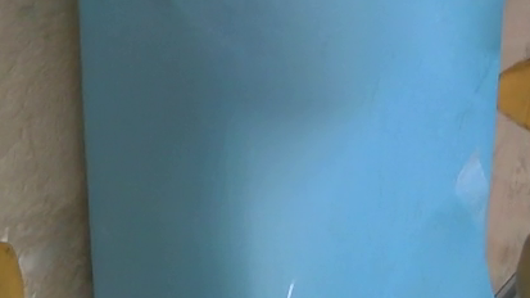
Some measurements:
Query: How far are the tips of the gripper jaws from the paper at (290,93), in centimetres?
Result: About 4.0 cm.
